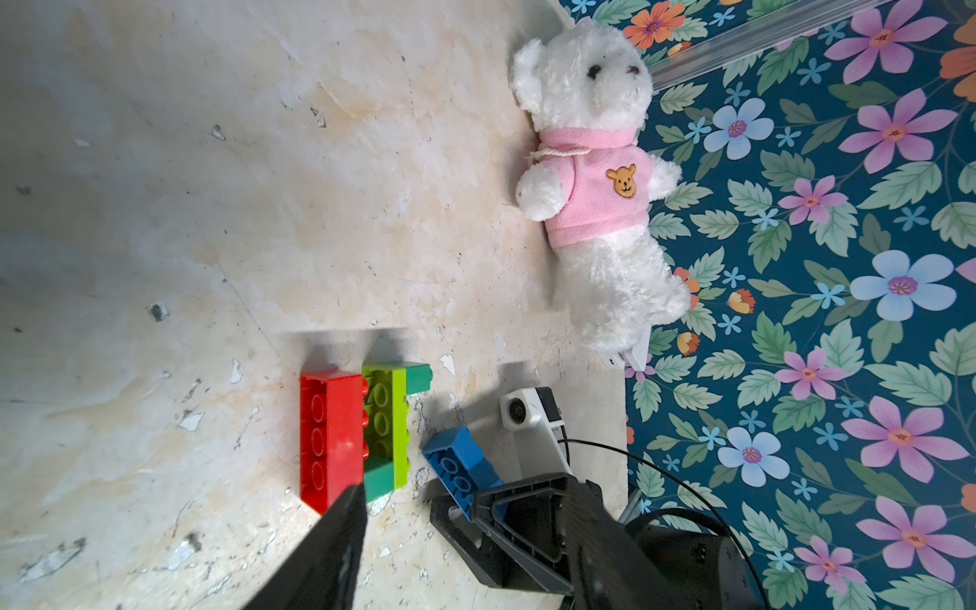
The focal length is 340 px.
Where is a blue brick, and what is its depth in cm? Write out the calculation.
Pixel: (452, 452)
Edge pixels: (443, 483), (484, 455)
Apparent size = √((484 − 443)² + (483 − 455)²) = 50 px
Physical size ≈ 3.4 cm
Depth = focal length × physical size ÷ apparent size = 340 × 3.4 ÷ 50 = 23.1 cm
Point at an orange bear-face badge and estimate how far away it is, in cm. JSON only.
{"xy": [621, 176], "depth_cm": 34.5}
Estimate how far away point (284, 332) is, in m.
0.179
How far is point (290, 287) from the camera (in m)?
0.182
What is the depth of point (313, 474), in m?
0.178
